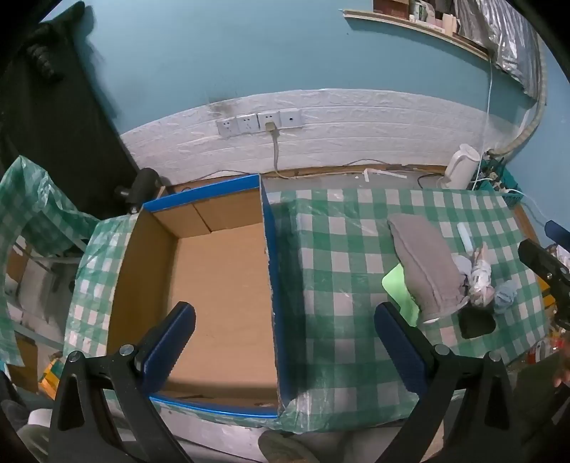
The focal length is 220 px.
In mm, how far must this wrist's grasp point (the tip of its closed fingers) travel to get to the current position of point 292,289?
187

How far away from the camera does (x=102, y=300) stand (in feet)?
1.155

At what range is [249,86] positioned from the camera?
2.098 feet

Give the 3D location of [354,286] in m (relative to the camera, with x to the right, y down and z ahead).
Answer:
(0.107, 0.071, 0.314)

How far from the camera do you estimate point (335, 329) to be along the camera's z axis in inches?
10.93

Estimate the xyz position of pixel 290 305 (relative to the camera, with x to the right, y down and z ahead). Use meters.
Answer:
(0.010, 0.093, 0.301)

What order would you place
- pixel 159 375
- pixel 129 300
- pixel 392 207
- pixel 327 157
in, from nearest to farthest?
pixel 159 375 → pixel 129 300 → pixel 392 207 → pixel 327 157

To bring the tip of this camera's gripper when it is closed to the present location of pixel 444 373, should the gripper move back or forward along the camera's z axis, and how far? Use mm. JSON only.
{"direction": "back", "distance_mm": 82}

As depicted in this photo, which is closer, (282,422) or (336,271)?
(282,422)

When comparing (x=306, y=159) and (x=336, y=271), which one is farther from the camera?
(x=306, y=159)

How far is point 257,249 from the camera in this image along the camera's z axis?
0.372 meters

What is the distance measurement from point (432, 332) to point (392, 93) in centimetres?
81.6

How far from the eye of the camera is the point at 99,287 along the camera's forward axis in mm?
367

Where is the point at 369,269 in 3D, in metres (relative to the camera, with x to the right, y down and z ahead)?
(0.137, 0.048, 0.330)

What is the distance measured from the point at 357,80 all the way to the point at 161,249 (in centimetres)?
81.0

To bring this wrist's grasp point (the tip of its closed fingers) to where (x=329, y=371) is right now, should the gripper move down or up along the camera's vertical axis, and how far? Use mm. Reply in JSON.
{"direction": "down", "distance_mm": 136}

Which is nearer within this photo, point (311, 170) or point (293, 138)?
point (293, 138)

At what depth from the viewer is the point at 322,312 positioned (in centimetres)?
28.9

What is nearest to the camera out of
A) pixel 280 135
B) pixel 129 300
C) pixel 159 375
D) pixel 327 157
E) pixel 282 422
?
pixel 159 375

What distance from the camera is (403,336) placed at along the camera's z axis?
0.073m

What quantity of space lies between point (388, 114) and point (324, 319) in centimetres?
83.5

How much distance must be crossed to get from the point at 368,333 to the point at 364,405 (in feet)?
0.347

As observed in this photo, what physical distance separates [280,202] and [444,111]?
88.6cm

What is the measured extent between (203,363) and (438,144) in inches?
47.01

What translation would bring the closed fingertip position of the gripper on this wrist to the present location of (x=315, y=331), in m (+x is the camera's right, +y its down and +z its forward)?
(0.043, 0.088, 0.144)

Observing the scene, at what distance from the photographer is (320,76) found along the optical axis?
603mm

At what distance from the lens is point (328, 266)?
1.079 feet
